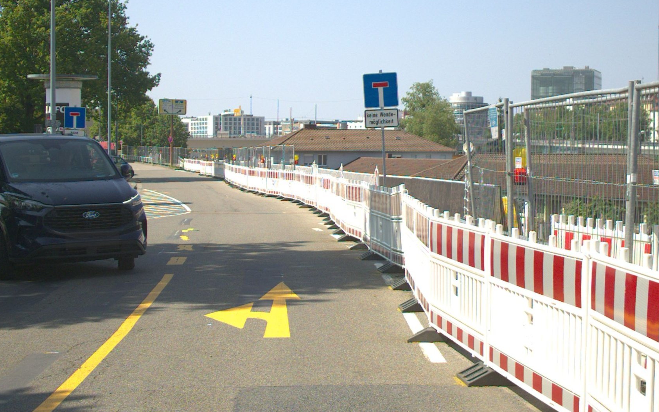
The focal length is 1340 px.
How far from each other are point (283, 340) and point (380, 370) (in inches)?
74.5

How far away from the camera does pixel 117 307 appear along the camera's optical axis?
565 inches

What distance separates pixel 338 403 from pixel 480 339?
158 cm

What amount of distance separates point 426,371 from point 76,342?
3.50 metres

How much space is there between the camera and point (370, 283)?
1652cm

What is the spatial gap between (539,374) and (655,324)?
85.2 inches

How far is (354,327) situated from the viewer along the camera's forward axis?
40.9 feet

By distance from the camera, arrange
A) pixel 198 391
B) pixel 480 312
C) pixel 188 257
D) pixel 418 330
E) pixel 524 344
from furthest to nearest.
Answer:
1. pixel 188 257
2. pixel 418 330
3. pixel 480 312
4. pixel 198 391
5. pixel 524 344

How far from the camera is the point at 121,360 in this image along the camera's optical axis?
10.7 meters

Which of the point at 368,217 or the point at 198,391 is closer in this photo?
the point at 198,391

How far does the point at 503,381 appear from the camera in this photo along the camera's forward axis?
899 centimetres

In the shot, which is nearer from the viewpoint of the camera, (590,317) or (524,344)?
(590,317)

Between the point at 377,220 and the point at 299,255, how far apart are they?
146cm

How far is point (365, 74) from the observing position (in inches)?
913

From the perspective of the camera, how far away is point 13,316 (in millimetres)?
13959

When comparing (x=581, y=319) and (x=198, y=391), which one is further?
(x=198, y=391)

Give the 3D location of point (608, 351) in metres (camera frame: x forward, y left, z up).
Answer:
(6.89, -1.43, -0.74)

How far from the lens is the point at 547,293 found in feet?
26.2

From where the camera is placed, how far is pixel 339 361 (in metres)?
10.5

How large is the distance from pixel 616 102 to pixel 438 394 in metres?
2.24

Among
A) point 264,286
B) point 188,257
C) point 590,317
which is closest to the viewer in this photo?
point 590,317

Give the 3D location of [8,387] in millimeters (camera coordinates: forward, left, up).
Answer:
(9470, 2268, -1272)

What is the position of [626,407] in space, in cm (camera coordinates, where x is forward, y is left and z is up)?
(645, -143, -96)
